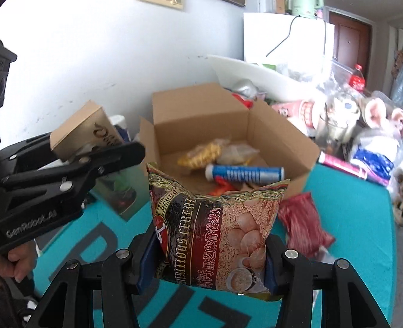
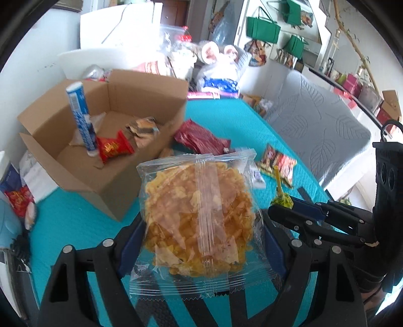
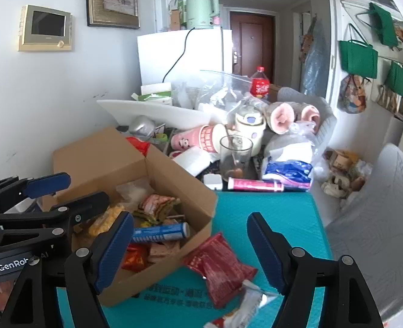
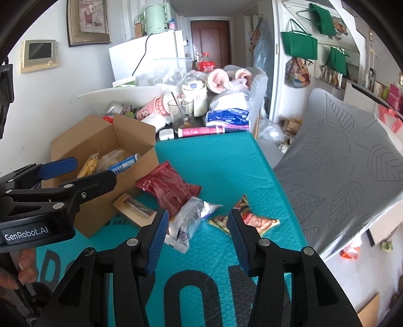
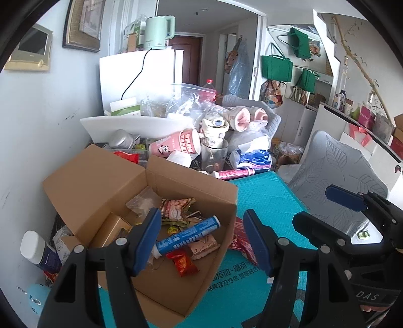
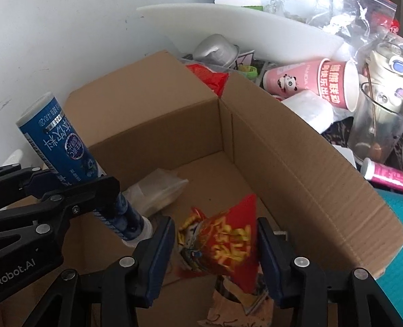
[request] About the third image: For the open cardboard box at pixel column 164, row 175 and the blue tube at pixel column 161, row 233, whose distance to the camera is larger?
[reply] The more distant is the open cardboard box.
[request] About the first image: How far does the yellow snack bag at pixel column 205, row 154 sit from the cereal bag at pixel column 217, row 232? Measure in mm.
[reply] About 271 mm apart.
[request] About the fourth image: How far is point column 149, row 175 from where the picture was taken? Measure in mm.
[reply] Point column 149, row 175 sits about 315 mm away.
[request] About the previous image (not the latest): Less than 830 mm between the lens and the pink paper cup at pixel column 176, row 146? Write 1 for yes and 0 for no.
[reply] 1
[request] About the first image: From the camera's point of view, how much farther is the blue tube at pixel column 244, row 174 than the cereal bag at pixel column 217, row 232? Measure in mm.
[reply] About 239 mm further away.
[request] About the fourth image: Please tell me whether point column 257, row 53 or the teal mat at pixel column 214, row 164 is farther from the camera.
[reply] Point column 257, row 53, it's more distant.
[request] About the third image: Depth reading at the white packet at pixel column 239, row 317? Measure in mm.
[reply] I'd say 181 mm.
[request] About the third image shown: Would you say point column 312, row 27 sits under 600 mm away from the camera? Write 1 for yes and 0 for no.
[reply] 0
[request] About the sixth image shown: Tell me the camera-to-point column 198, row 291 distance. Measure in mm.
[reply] 171 mm.
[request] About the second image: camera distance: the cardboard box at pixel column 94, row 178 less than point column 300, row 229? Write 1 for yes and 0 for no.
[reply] 0
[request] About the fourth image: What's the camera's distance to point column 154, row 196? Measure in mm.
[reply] 316 mm, roughly.
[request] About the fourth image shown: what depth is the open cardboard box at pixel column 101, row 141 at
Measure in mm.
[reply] About 405 mm.
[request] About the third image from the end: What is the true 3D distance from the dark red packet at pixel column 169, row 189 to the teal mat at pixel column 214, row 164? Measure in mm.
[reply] They're about 135 mm apart.
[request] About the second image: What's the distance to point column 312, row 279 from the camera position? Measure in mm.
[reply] It's 160 mm away.
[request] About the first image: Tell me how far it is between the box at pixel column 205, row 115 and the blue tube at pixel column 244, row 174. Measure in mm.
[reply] About 170 mm, straight-line.
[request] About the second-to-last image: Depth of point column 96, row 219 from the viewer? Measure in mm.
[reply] Looks like 243 mm.
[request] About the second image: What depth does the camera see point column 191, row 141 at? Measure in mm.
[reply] 278 mm, roughly.
